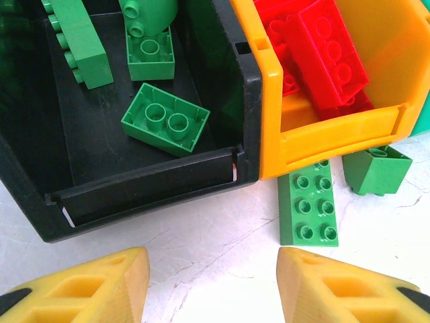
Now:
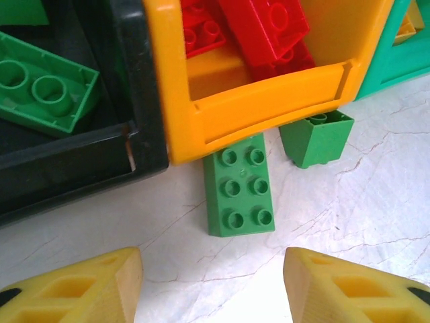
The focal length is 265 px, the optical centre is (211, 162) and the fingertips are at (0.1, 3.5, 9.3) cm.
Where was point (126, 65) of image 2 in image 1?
[244, 109]
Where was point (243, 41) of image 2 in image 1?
[314, 90]
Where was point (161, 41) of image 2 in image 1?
[269, 94]
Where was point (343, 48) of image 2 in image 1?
[398, 93]
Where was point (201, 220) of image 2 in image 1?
[274, 232]
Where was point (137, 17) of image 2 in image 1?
[257, 80]
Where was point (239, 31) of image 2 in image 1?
[312, 83]
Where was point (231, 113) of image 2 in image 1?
[307, 144]
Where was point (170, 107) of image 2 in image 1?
[267, 136]
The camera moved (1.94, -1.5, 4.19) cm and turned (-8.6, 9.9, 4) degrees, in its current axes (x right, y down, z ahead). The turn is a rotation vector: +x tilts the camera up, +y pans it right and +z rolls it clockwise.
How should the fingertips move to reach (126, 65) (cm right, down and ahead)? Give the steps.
In image 1: (244, 109)
Lens distortion: small
Corrected for the turn = (244, 109) rotated by (8.6, -9.9, -4) degrees = (193, 66)
Disparity in x = 193 - 126 = 67 px
Pixels from centre = 193 - 211 = -18 px
Depth = (focal length × move right - pixels from centre × move ahead) / disparity = (265 × 1.94 - (-18) × 4.19) / 67 = (514.1 - (-75.42)) / 67 = 589.52 / 67 = 8.8 cm
Right of the camera = (x - centre x) × depth / focal length = (126 - 211) × 8.8 / 265 = -2.8 cm
Down from the camera = (y - centre y) × depth / focal length = (65 - 162) × 8.8 / 265 = -3.2 cm
From the fingertips = (right, down, depth) - fingertips = (-2.8, -3.2, 8.8) - (0.1, 3.5, 9.3) = (-2.9, -6.7, -0.5) cm
If I closed now, would that point be between the fingertips? no
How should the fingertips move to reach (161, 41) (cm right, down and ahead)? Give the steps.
In image 1: (269, 94)
Lens distortion: small
Corrected for the turn = (269, 94) rotated by (8.6, -9.9, -4) degrees = (218, 49)
Disparity in x = 218 - 161 = 57 px
Pixels from centre = 218 - 211 = 7 px
Depth = (focal length × move right - pixels from centre × move ahead) / disparity = (265 × 1.94 - 7 × 4.19) / 57 = (514.1 - 29.33) / 57 = 484.77 / 57 = 8.5 cm
Right of the camera = (x - centre x) × depth / focal length = (161 - 211) × 8.5 / 265 = -1.6 cm
Down from the camera = (y - centre y) × depth / focal length = (41 - 162) × 8.5 / 265 = -3.9 cm
From the fingertips = (right, down, depth) - fingertips = (-1.6, -3.9, 8.5) - (0.1, 3.5, 9.3) = (-1.7, -7.4, -0.8) cm
If I closed now, would that point be between the fingertips? no
